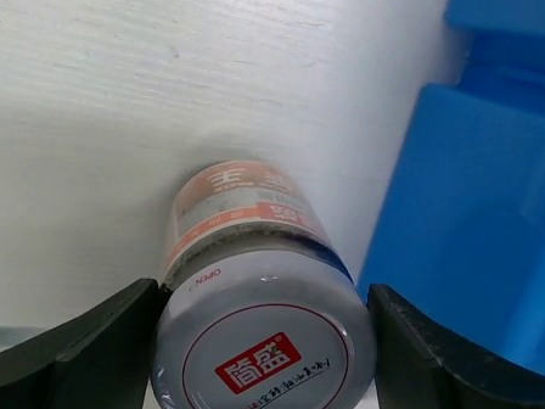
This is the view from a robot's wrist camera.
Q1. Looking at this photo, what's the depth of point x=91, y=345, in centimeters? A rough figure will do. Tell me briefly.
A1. Seen from the camera, point x=91, y=345 lies at a depth of 9 centimeters.

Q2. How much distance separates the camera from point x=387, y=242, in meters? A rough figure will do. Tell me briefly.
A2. Relative to the camera, point x=387, y=242 sits at a depth of 0.23 meters.

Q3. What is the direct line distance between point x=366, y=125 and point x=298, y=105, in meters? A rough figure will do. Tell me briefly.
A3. The actual distance between point x=366, y=125 and point x=298, y=105 is close to 0.03 meters.

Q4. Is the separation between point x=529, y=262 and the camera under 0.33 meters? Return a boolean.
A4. True

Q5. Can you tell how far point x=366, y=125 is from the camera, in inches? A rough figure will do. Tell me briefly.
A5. Seen from the camera, point x=366, y=125 lies at a depth of 9 inches.

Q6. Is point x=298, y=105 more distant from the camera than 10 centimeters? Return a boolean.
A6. True

